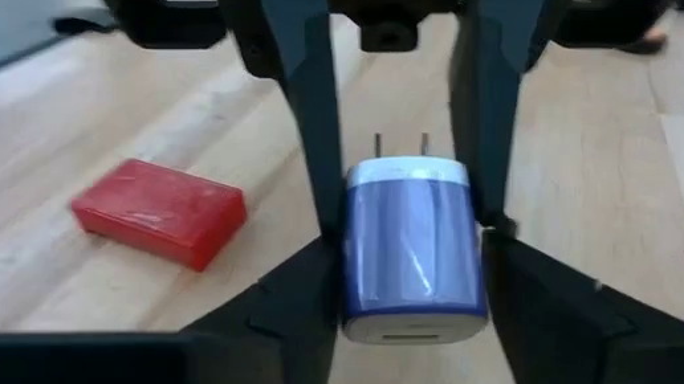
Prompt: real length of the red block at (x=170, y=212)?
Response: ~6.3 centimeters

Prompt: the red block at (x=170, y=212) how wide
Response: ~3.6 centimeters

